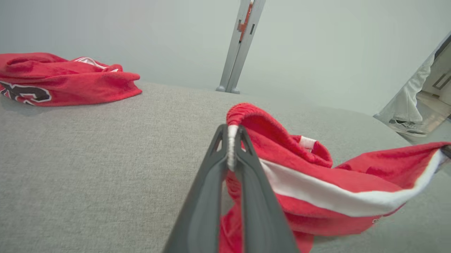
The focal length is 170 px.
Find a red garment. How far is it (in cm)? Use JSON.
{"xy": [46, 80], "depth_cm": 21.8}
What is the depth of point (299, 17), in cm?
61.7
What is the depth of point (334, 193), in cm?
11.2
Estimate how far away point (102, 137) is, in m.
0.227
